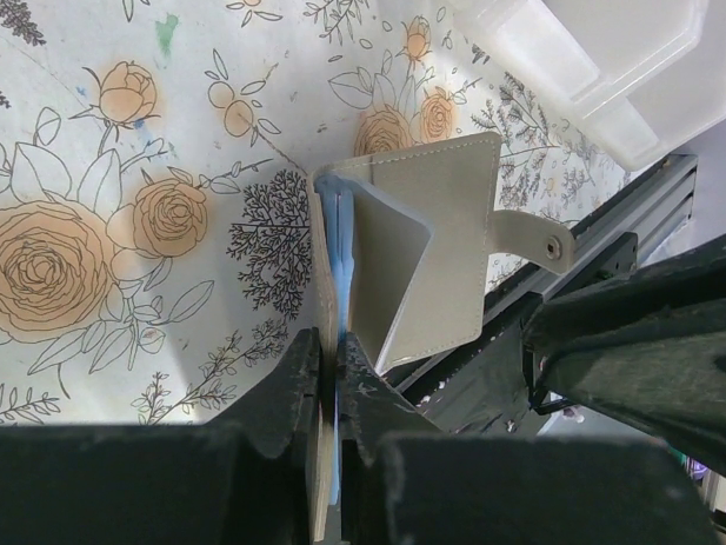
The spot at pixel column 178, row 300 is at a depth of 17.1 cm.
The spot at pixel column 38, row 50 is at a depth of 12.9 cm.
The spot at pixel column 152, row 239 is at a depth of 16.1 cm.
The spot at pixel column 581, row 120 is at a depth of 30.2 cm.
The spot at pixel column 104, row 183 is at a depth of 14.7 cm.
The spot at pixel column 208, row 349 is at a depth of 18.3 cm.
